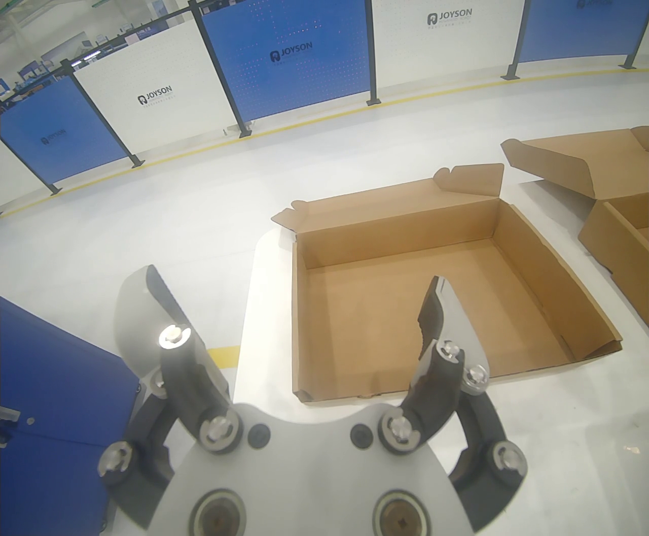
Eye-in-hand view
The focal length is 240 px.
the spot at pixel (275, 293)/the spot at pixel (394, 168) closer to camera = the spot at pixel (275, 293)
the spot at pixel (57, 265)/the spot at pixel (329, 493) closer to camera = the spot at pixel (329, 493)
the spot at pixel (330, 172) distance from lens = 2.04 m
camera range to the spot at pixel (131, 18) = 2.22 m
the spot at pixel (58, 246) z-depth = 2.32 m
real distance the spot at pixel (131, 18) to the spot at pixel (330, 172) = 2.73 m
